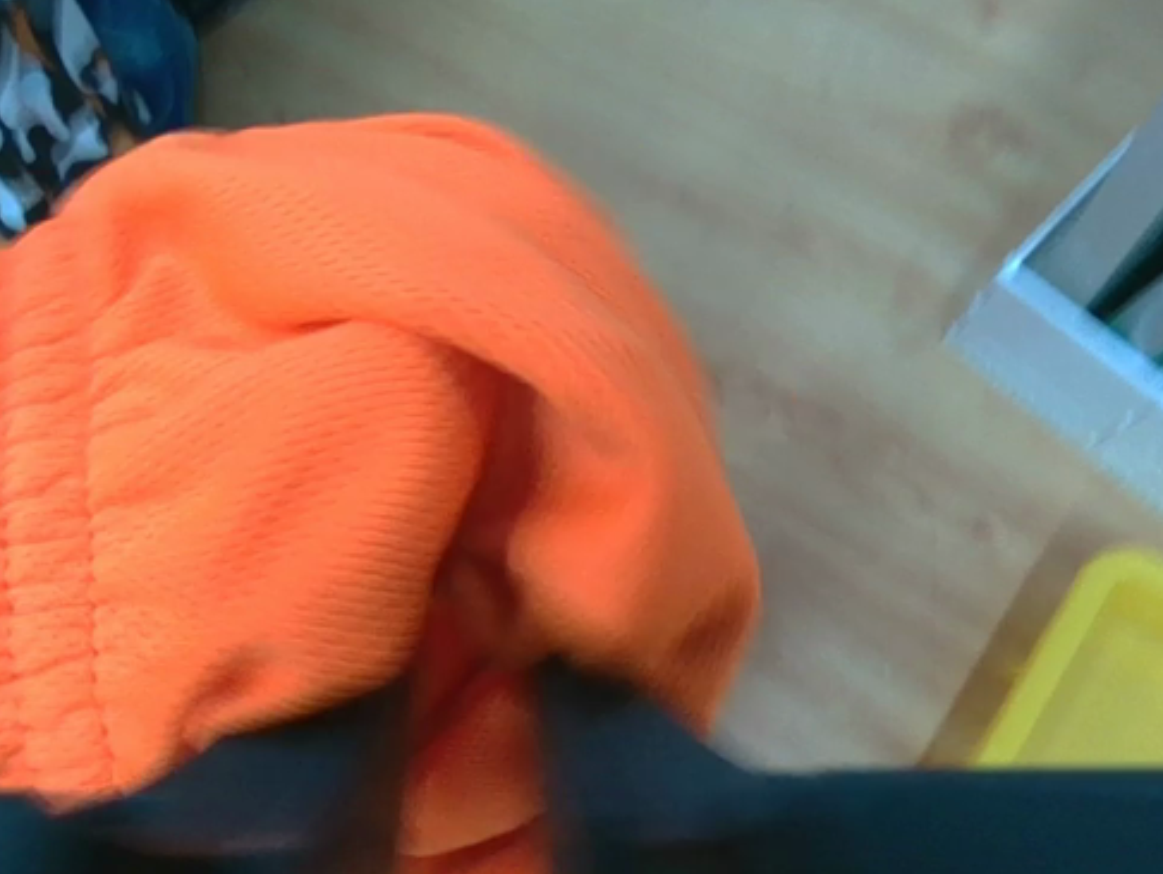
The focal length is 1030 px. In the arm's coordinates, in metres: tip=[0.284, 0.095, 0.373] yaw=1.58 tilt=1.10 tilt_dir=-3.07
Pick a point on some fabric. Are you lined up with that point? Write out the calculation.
Fabric: pixel (183, 446)
Going straight down, the gripper lands at: (468, 607)
Error right in the picture ≈ -0.021 m
Error up in the picture ≈ 0.010 m
Picture right, in the arm's axes = (cos(yaw), sin(yaw)) = (cos(1.58), sin(1.58)) = (-0.009, 1.000)
Picture up, in the arm's axes = (-sin(yaw), cos(yaw)) = (-1.000, -0.009)
Move = error right × picture right + error up × picture up = -0.021 × (-0.009, 1.000) + 0.010 × (-1.000, -0.009) = (-0.010, -0.021) m
New position = tip + move = (0.284, 0.095) + (-0.010, -0.021) = (0.274, 0.074) m
Distance to move = √((-0.010)² + (-0.021)²) = 0.023 m
Lined up (within 0.02 m)? 0.023 ≥ 0.02, so no
